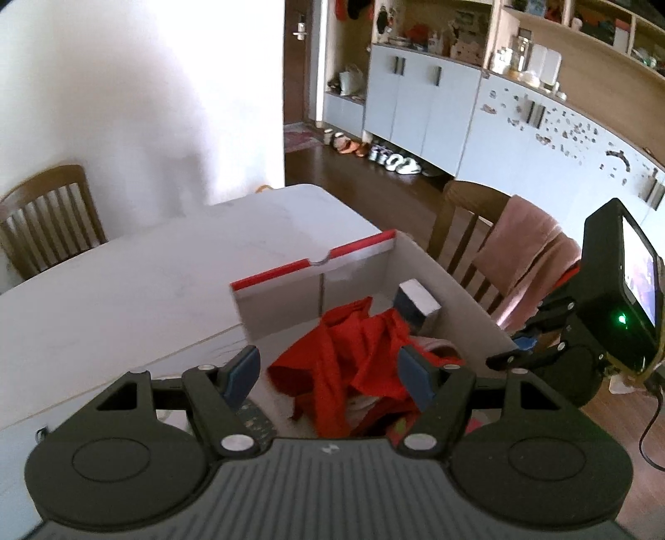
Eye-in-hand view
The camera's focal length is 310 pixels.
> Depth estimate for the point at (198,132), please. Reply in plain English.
The point at (198,132) has a depth from the camera of 105.0 cm.
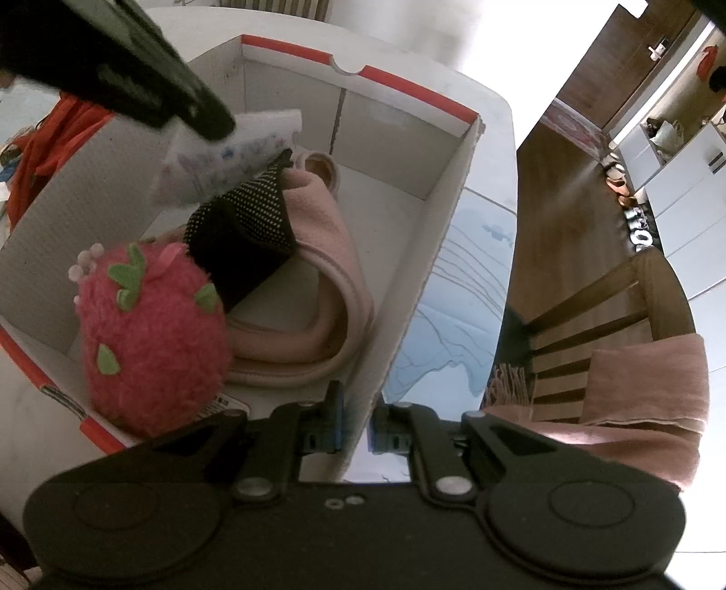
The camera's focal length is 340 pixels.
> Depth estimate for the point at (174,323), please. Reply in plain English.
The point at (174,323) has a depth from the camera of 11.9 cm.
